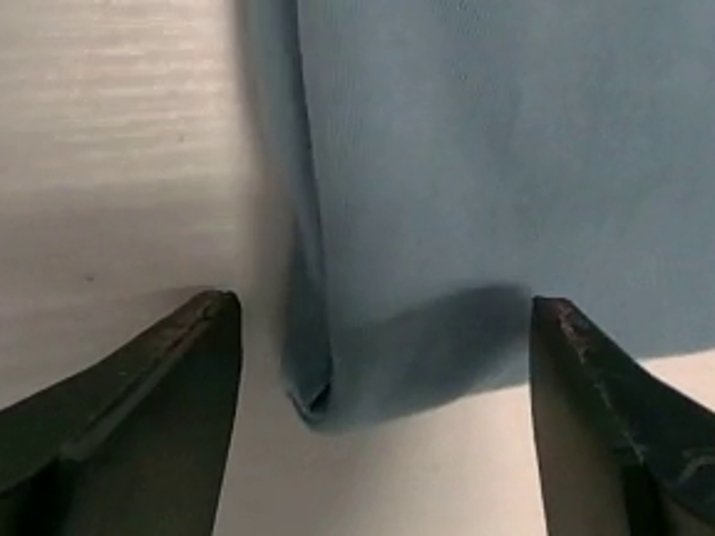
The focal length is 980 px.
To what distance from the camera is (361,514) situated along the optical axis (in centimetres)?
18.2

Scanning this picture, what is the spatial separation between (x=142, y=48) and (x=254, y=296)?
4.3cm

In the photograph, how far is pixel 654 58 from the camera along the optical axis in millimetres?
162

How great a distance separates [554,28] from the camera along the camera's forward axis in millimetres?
152

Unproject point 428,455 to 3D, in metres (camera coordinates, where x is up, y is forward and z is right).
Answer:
(-0.035, 0.183, 0.013)

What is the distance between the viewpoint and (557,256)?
17.1 centimetres

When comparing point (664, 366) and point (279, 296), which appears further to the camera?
point (664, 366)

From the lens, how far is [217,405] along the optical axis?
13.9cm

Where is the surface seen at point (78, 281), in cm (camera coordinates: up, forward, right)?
(-0.2, 14.2, -4.0)

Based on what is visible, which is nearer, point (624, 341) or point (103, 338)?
point (103, 338)

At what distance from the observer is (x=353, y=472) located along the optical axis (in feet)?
0.581

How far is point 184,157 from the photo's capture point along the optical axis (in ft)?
0.464

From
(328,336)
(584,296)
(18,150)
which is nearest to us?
(18,150)

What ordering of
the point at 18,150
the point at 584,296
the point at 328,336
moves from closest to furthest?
the point at 18,150, the point at 328,336, the point at 584,296

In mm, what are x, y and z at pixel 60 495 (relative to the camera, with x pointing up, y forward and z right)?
(-18, 82, -24)

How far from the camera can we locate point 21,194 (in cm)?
13.4

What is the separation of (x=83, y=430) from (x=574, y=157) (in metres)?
0.100

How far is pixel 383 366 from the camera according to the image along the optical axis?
162 mm

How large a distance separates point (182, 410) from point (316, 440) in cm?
5.5

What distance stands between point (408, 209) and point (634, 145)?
4.5 cm

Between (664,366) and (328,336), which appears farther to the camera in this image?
(664,366)

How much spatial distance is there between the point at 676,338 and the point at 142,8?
122mm

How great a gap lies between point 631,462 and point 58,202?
0.088 metres
